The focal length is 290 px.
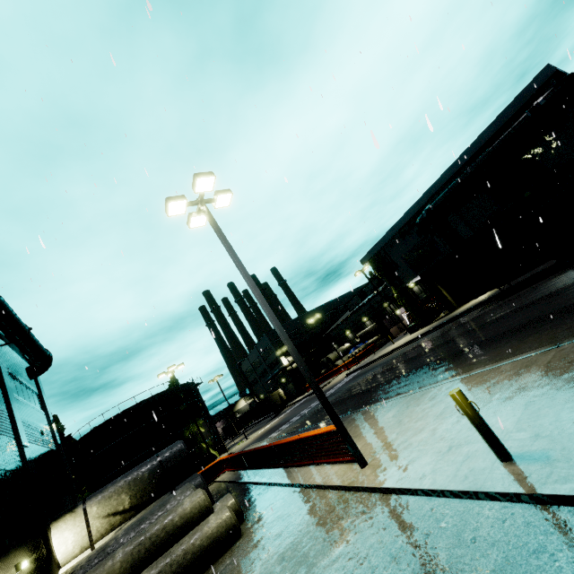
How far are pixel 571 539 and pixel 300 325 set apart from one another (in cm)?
6469

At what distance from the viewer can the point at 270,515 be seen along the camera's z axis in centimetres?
897

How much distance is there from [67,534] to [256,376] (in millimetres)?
64104

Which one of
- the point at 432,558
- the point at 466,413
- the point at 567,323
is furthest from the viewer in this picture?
the point at 567,323

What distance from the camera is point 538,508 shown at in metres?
3.61

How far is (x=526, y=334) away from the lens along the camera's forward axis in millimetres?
10281

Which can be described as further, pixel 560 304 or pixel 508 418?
pixel 560 304

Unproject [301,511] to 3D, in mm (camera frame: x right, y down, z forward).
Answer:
(403, 6113, 7809)

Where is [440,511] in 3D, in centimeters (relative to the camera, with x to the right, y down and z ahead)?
(247, 361, 461)

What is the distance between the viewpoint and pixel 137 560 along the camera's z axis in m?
8.04

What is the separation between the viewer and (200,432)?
24.8 metres

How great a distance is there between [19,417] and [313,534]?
17.4 metres

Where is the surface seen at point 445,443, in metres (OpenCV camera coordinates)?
(3.40, 3.36, 6.16)

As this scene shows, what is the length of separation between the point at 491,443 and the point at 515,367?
4.07 m

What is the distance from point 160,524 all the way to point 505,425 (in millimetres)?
9765

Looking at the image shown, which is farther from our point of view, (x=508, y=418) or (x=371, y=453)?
(x=371, y=453)

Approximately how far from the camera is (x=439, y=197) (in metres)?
25.8

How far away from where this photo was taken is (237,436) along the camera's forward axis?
72.7 m

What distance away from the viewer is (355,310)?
53.0 metres

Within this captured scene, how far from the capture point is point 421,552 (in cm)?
411

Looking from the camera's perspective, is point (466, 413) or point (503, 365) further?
point (503, 365)

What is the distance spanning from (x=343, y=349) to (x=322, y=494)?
46571 millimetres

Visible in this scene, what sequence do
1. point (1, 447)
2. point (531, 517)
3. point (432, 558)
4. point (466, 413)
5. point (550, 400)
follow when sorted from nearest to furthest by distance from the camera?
point (531, 517) < point (432, 558) < point (466, 413) < point (550, 400) < point (1, 447)
